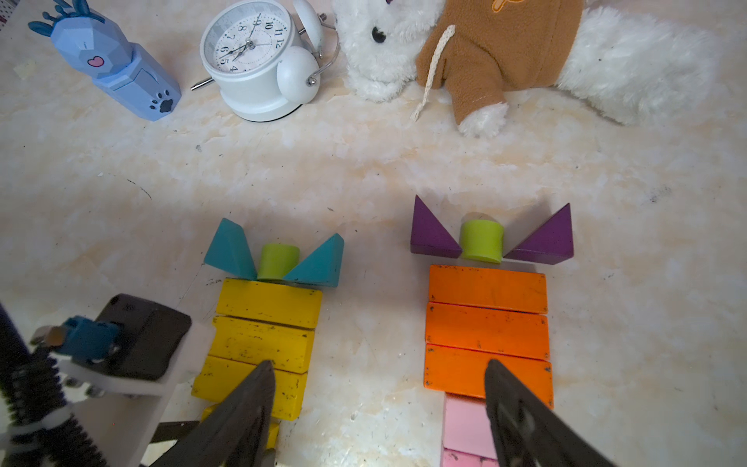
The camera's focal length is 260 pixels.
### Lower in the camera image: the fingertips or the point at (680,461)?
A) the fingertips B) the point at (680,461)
B

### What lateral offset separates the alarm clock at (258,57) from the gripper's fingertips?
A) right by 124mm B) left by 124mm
B

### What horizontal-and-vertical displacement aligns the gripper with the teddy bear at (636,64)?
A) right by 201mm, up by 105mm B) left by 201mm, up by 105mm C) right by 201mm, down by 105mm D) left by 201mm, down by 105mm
A

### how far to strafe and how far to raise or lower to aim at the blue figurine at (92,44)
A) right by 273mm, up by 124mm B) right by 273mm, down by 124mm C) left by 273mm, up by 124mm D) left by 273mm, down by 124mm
C

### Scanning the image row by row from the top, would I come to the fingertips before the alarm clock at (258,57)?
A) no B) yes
A

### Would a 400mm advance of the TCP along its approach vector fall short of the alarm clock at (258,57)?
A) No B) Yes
A

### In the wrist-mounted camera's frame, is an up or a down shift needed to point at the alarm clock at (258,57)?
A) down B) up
B

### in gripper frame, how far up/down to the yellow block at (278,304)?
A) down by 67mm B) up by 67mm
A

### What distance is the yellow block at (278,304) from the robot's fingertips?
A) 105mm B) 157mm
B

